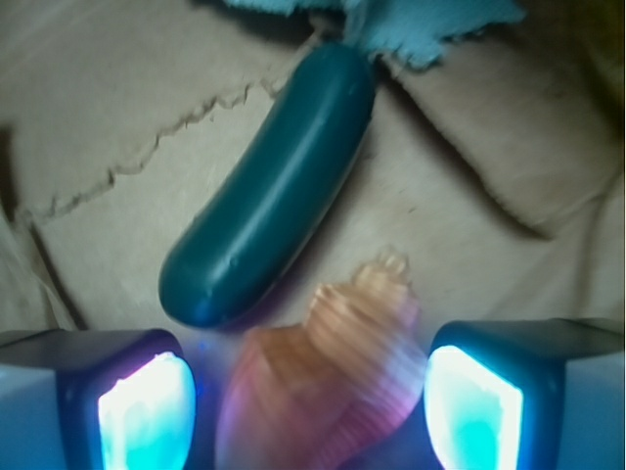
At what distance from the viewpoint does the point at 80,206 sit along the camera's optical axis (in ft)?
0.272

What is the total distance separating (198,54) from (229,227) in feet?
0.219

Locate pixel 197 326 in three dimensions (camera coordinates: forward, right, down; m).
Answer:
(0.062, -0.019, 0.017)

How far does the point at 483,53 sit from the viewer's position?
0.308 feet

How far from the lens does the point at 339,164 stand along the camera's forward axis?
0.068 m

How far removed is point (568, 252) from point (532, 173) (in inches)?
0.88

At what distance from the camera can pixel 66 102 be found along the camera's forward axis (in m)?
0.092

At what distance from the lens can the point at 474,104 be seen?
83mm

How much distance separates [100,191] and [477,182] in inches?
4.00

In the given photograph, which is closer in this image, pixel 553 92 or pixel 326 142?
pixel 326 142

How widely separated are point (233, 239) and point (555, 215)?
7.9 centimetres

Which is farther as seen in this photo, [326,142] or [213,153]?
[213,153]

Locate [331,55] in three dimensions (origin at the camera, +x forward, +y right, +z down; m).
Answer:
(0.071, 0.007, -0.041)

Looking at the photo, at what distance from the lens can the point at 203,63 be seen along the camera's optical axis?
0.314 ft

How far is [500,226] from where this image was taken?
82 mm

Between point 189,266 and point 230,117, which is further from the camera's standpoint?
point 230,117

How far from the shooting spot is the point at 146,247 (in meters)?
0.080

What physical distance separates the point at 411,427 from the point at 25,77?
150 millimetres

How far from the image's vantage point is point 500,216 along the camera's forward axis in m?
0.083

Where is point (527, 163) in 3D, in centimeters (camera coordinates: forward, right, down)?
(7.8, 5.8, -1.9)

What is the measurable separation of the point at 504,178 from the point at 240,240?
6.5cm
